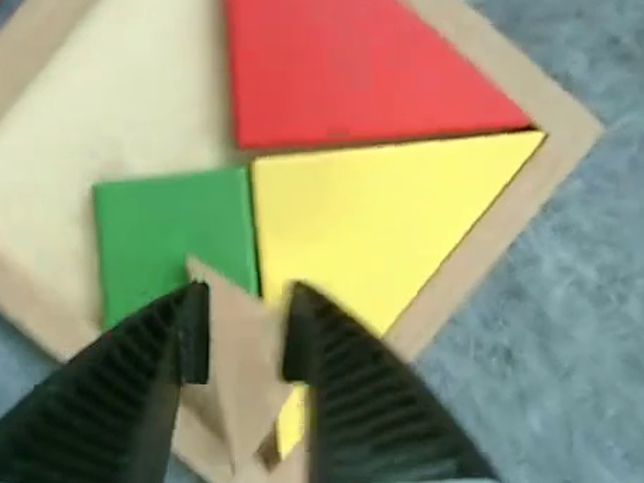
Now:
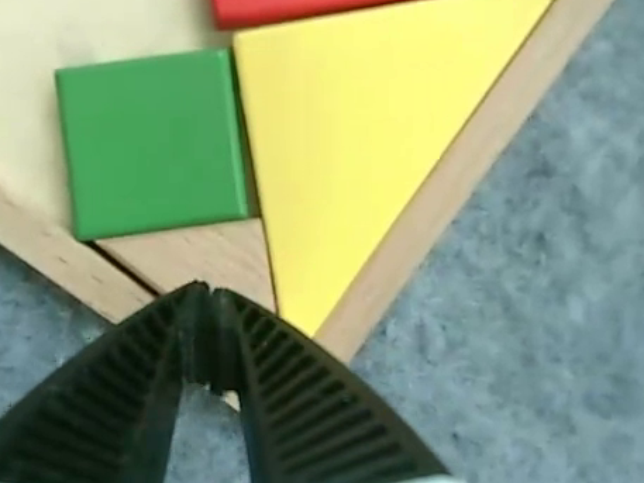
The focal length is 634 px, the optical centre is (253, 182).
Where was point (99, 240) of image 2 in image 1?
hidden
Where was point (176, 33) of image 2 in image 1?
[202, 152]
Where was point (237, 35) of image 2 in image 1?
[257, 162]
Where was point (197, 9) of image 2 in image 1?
[222, 131]
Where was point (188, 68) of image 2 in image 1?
[211, 188]
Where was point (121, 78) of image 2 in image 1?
[152, 193]
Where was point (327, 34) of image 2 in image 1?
[336, 166]
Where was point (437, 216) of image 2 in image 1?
[421, 331]
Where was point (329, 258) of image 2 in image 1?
hidden
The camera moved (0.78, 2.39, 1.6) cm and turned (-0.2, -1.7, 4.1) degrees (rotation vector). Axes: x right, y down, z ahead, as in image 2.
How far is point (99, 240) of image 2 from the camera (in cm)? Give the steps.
In image 1: hidden, so can't triangulate
Depth by eye ≈ 12.8 cm
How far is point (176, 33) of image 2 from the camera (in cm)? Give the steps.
In image 1: (202, 152)
Lens distortion: small
Without the rotation = (202, 152) rotated by (0.2, 1.7, -4.1) degrees = (219, 153)
Shift in y = 153 − 33 = 120 px
Pixels from centre = 153 − 182 = -29 px
Depth = (focal length × move down − pixels from centre × move ahead) ÷ shift = (634 × 2.39 − (-29) × 1.6) ÷ 120 = (1515.26 − (-46.4)) ÷ 120 = 1561.66 ÷ 120 = 13.0 cm
